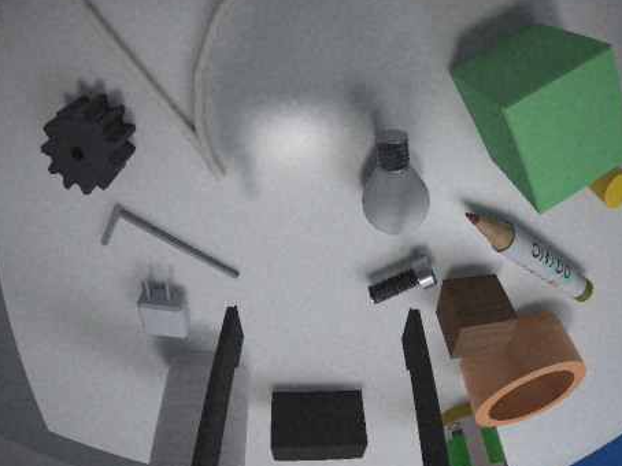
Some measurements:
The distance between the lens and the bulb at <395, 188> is 0.146 metres.
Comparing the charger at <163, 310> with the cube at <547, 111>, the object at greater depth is the charger.
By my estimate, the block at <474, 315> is 0.189 metres from the camera.
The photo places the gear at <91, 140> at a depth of 0.132 metres.
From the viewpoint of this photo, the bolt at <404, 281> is 0.194 metres away.
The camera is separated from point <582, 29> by 0.122 metres.
